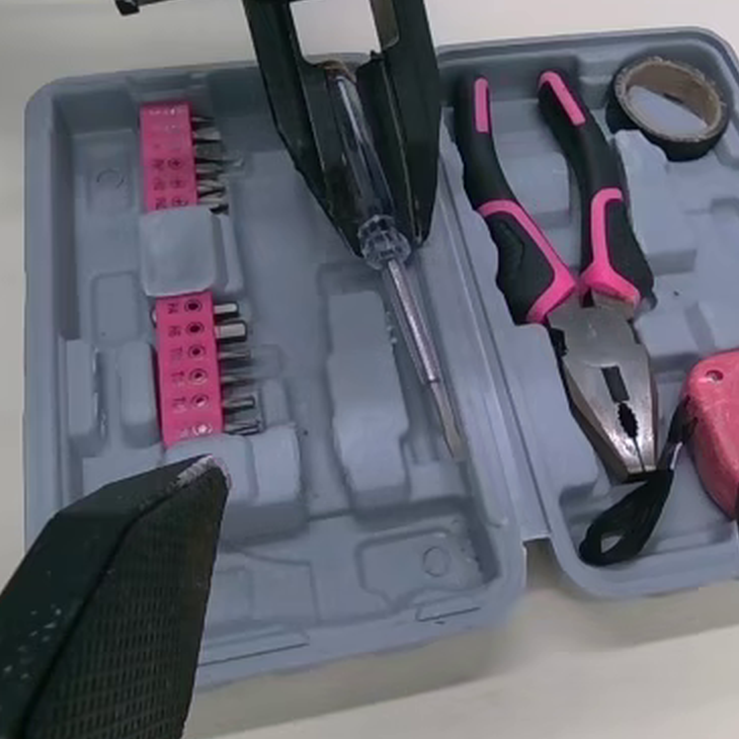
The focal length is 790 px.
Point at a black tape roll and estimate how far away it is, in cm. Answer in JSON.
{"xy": [657, 75], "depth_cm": 28.1}
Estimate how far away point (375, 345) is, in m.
0.222
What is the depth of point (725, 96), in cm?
27.6
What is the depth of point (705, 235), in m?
0.255
